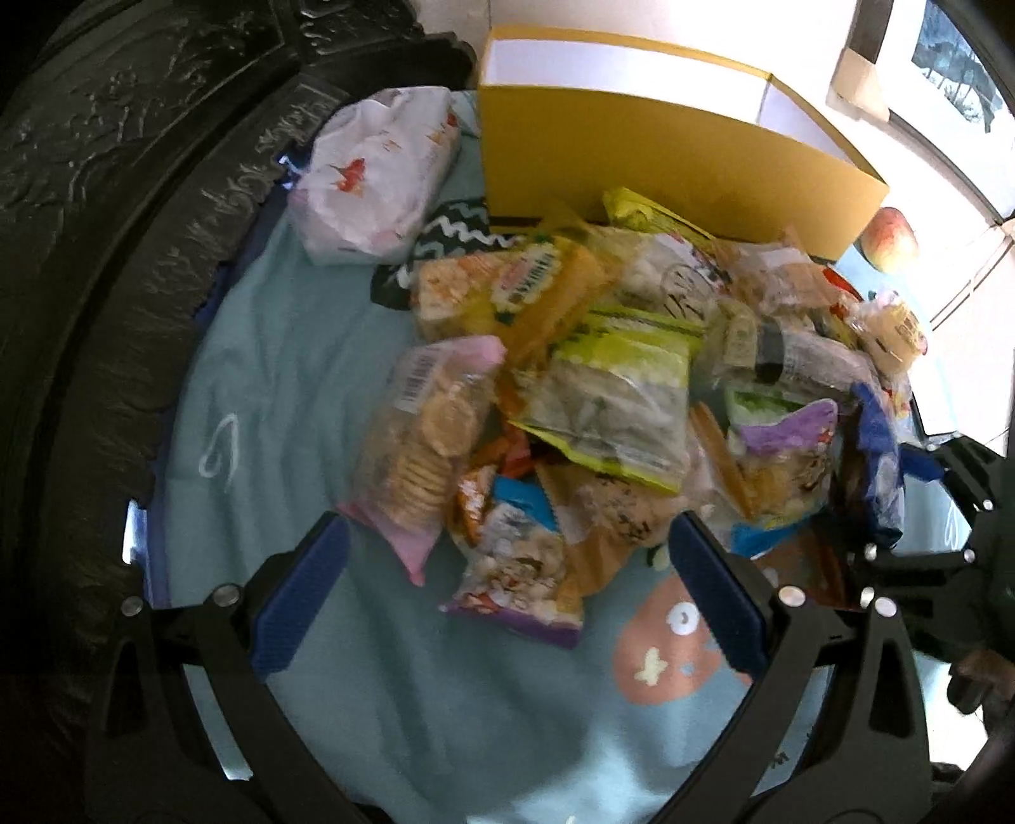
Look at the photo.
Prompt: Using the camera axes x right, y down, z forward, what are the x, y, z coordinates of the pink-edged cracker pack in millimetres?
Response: (-33, 13, 155)

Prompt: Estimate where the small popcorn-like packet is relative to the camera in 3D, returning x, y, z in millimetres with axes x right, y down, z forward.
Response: (6, 73, 162)

